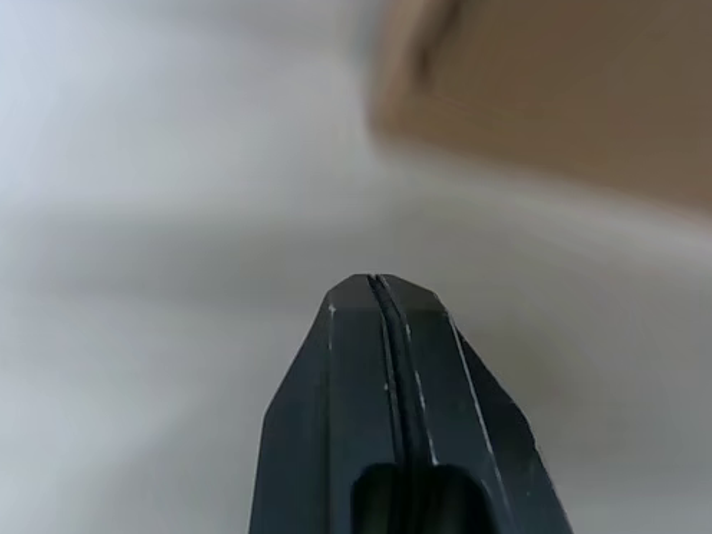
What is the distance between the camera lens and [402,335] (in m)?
0.071

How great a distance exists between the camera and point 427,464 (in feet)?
0.193

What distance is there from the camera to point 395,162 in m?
0.130

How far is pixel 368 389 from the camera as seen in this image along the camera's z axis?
0.210 ft

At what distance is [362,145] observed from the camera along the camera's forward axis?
0.131 metres

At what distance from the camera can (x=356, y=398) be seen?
6.3 centimetres

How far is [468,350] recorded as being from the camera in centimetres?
7.0
